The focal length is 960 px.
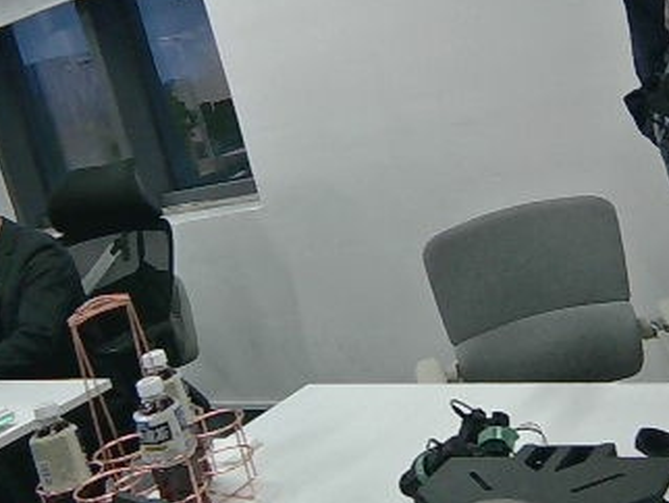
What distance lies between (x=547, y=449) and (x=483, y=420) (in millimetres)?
165

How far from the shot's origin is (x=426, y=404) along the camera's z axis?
1.506 meters

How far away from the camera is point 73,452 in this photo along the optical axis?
1275 mm

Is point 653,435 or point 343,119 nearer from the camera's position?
point 653,435

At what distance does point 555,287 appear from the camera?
2.119m

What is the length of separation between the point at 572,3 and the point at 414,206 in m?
0.818

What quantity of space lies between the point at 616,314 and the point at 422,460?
3.679 feet

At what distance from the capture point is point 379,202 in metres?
3.082

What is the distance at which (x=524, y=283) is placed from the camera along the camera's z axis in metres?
2.123

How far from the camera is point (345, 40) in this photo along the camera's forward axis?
2972 mm

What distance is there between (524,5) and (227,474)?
166.4 cm

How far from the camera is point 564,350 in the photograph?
2071 mm

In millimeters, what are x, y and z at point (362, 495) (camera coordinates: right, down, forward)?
(37, 319, 1260)

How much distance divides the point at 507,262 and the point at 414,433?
0.798m

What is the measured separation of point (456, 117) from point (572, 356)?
3.253 ft

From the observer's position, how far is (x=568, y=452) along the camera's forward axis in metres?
0.943

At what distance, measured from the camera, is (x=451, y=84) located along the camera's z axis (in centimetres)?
279.2

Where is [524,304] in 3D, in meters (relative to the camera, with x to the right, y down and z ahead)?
(0.426, 0.119, 2.127)

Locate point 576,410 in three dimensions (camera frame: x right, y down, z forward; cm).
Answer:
(33.5, 22.1, 131.1)
